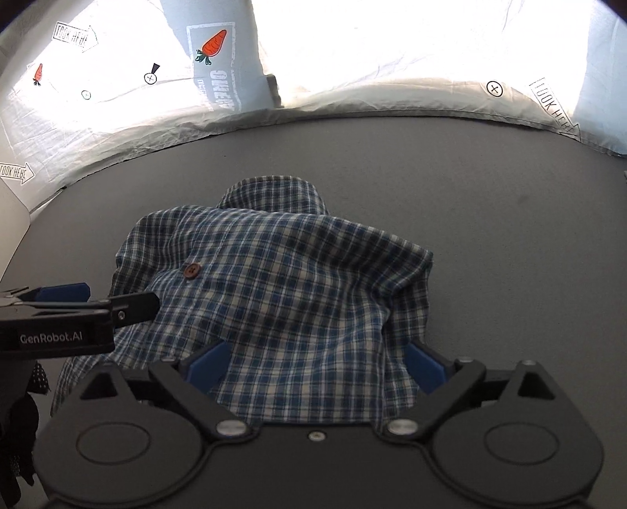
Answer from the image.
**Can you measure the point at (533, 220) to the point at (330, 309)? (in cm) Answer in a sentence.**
It comes to 24.0 centimeters.

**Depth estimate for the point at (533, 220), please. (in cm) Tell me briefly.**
Estimated at 24.9 centimeters.

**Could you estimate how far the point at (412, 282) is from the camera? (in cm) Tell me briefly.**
Estimated at 20.6 centimeters.

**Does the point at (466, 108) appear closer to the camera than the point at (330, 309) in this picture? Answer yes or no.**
No

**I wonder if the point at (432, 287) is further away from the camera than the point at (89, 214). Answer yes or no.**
No

